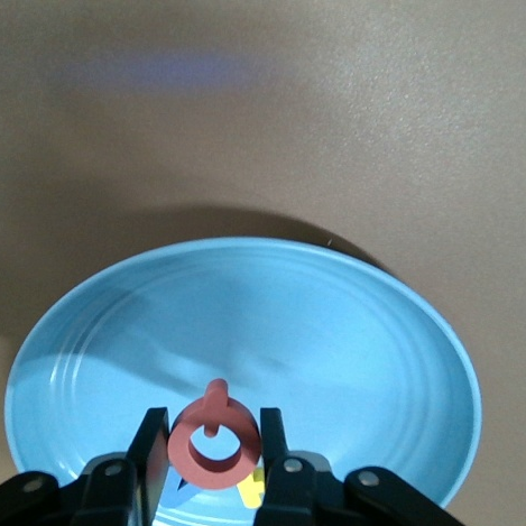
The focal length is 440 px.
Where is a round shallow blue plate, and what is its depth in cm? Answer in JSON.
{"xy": [313, 335], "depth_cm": 18.1}
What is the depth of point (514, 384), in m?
0.196
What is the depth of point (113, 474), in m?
0.113
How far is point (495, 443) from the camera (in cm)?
21.2
